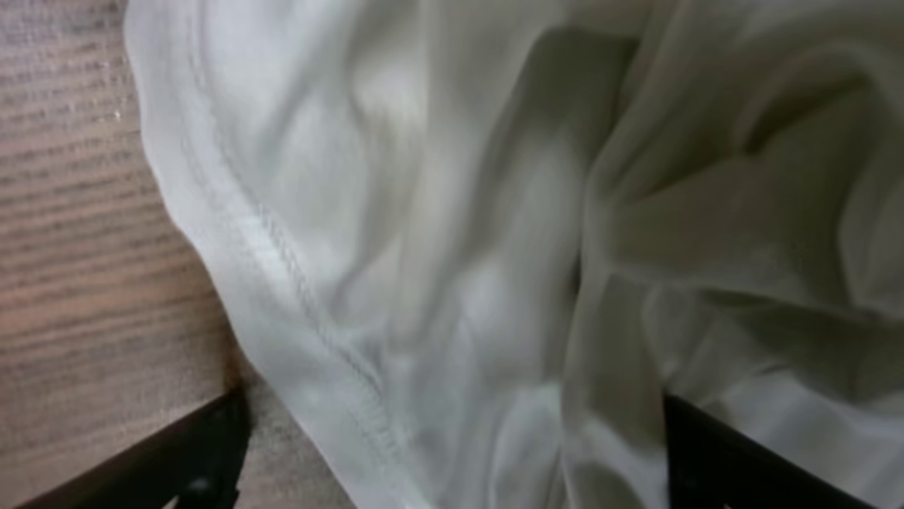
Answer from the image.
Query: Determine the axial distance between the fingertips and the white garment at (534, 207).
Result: 0.8 cm
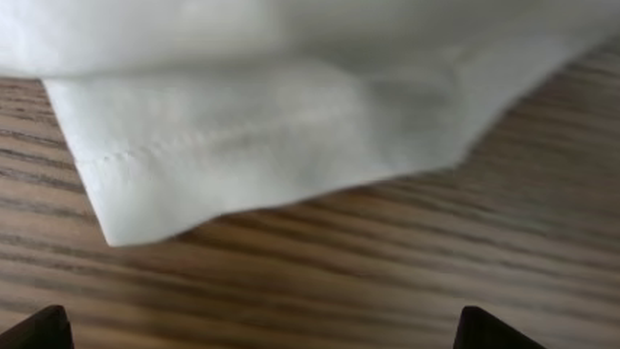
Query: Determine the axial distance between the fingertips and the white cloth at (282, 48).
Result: 3.3 cm
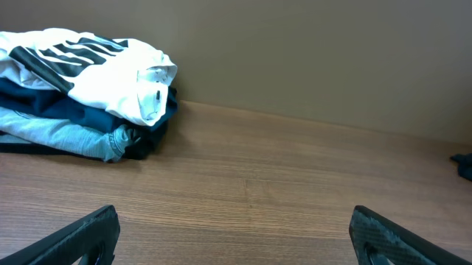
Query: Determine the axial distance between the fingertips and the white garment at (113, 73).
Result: 29.0 cm
